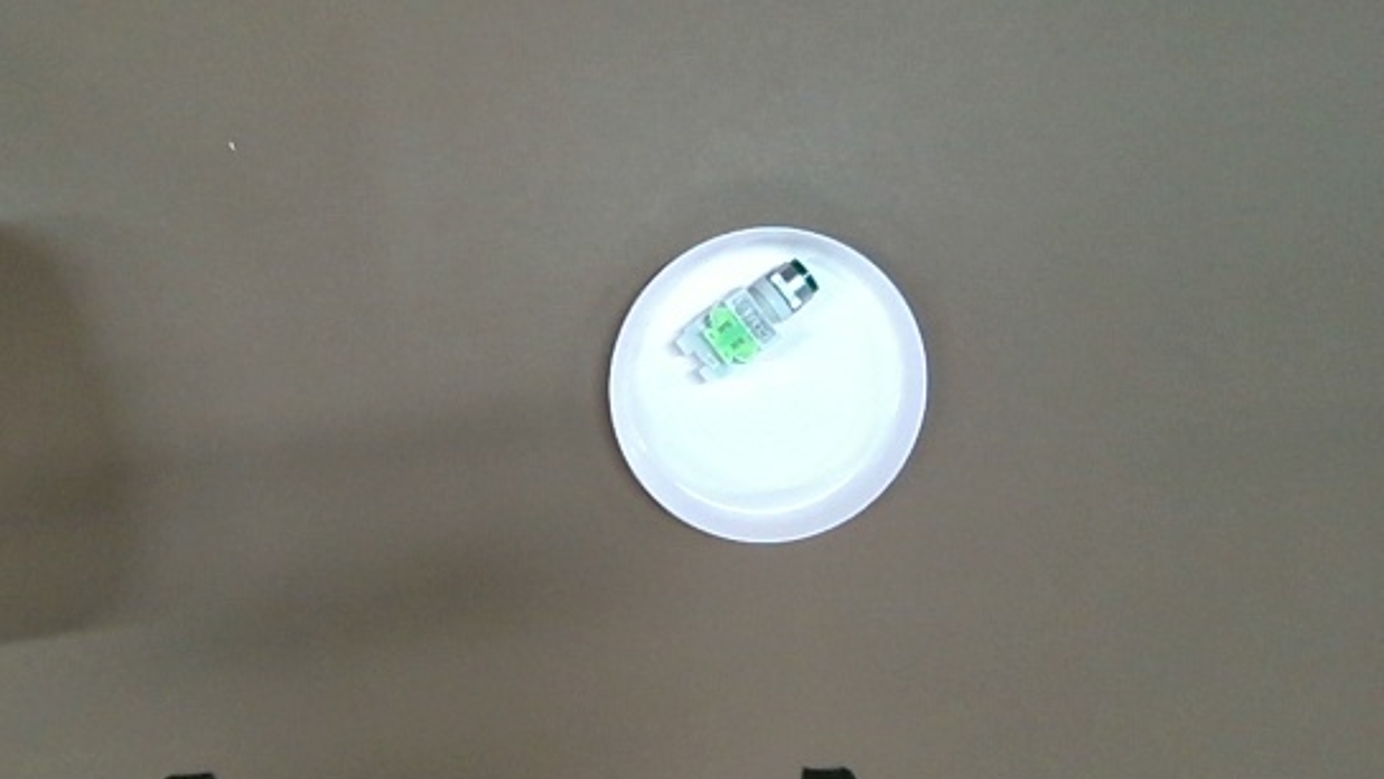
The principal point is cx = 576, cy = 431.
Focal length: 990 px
[request] Please state where the small green-and-silver component is relative to the camera as three numbers (x, y, z) in centimetres, using axes x right, y down, z forward.
[reply] 9.0, -5.9, 55.5
